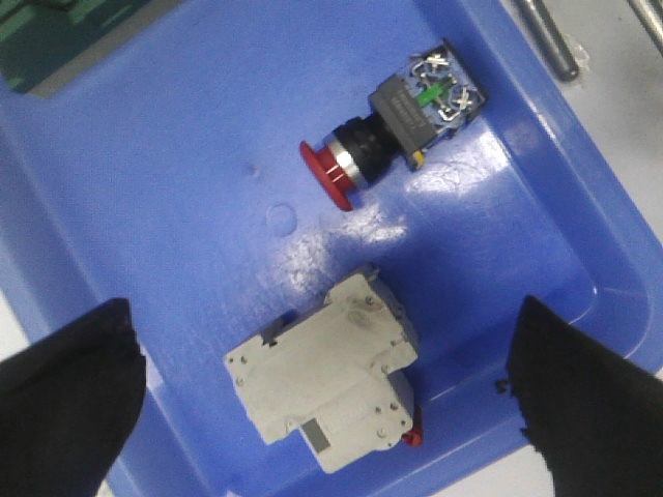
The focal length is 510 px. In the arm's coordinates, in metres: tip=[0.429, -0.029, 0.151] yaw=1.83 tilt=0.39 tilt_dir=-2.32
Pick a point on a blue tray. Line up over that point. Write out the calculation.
Blue tray: pixel (157, 186)
Spot straight below the gripper: (372, 305)
Offset right in the picture ≈ -0.114 m
Offset up in the picture ≈ 0.046 m
Picture right, in the arm's axes = (cos(yaw), sin(yaw)) = (cos(1.83), sin(1.83)) = (-0.256, 0.967)
Picture up, in the arm's axes = (-sin(yaw), cos(yaw)) = (-0.967, -0.256)
Move = offset right × picture right + offset up × picture up = -0.114 × (-0.256, 0.967) + 0.046 × (-0.967, -0.256) = (-0.015, -0.122) m
New position = tip + move = (0.429, -0.029) + (-0.015, -0.122) = (0.414, -0.151) m
Length of the move = √((-0.015)² + (-0.122)²) = 0.123 m
Lined up before moving (within 0.02 m)? 0.123 ≥ 0.02, so no
